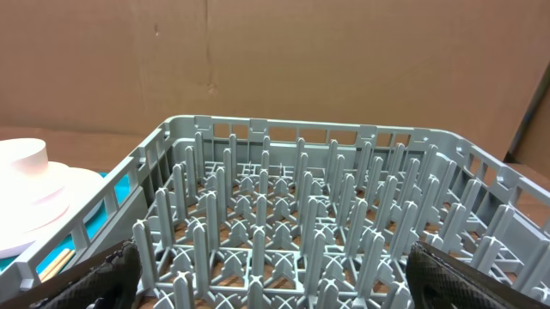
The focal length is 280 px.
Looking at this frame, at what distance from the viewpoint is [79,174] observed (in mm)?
438

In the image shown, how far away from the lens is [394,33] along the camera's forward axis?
0.513 m

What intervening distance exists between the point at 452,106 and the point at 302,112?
30.4 centimetres

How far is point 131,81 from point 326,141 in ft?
1.388

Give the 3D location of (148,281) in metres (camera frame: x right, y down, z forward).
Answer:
(-0.119, 0.123, 0.265)

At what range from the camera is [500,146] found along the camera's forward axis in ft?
1.924

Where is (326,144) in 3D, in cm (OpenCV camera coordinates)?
(9.3, -1.5, 48.0)

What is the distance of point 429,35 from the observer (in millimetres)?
510

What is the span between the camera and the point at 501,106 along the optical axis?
55.3 centimetres

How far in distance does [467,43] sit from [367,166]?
0.300 m

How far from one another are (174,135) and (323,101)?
0.984 ft

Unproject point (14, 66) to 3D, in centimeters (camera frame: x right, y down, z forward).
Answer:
(-54.8, -18.5, 58.7)

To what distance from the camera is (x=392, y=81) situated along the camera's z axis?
0.550 m

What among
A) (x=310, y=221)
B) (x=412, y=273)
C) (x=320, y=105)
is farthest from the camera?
(x=320, y=105)

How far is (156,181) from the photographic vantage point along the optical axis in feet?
1.307

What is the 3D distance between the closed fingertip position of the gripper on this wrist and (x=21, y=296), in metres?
0.064

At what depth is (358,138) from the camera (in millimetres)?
472

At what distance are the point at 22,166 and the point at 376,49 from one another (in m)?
0.572

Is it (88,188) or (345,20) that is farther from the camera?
(345,20)

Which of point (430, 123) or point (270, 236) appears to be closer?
point (270, 236)

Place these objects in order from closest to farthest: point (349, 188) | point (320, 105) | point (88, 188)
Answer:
point (349, 188)
point (88, 188)
point (320, 105)

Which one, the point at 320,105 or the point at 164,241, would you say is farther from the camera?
the point at 320,105

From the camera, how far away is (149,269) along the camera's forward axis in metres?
0.258

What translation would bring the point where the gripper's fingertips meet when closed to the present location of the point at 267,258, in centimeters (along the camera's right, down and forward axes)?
(-0.5, 8.1, 21.1)

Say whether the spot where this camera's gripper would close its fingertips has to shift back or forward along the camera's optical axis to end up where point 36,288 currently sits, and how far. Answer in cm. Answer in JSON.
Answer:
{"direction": "back", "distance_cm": 3.3}

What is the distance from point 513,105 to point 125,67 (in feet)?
2.587

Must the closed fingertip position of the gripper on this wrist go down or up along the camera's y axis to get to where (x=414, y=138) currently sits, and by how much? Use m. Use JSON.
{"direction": "up", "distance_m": 0.060}
